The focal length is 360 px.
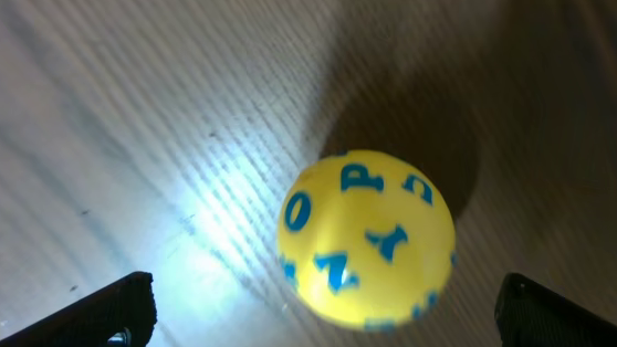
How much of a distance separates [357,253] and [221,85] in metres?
0.099

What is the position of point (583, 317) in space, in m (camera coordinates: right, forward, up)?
(0.053, 0.067, -0.028)

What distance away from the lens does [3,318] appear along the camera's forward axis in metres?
0.217

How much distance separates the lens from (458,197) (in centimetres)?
16.3

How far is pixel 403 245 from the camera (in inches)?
4.28

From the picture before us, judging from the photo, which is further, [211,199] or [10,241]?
[10,241]

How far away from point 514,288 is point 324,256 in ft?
0.172

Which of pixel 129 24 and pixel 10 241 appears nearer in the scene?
pixel 129 24

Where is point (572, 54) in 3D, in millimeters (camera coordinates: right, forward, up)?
(108, 141, 49)

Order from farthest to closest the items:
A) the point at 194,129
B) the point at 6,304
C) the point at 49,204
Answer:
the point at 6,304
the point at 49,204
the point at 194,129

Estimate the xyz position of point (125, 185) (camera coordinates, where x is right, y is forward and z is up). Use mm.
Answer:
(-91, 182, -6)

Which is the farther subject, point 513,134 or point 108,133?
point 108,133

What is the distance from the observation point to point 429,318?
182 millimetres

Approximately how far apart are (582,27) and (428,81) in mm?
63

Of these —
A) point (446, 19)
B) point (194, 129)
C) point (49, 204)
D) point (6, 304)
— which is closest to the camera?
point (446, 19)

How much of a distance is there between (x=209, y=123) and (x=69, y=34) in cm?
7.5

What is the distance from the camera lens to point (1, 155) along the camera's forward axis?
186mm

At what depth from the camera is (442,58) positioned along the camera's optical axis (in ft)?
0.484

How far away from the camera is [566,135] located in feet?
0.491

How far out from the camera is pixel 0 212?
196 mm

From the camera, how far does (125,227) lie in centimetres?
18.9

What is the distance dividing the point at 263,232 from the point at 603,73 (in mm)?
164

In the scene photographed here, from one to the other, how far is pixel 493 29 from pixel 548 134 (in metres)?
0.051
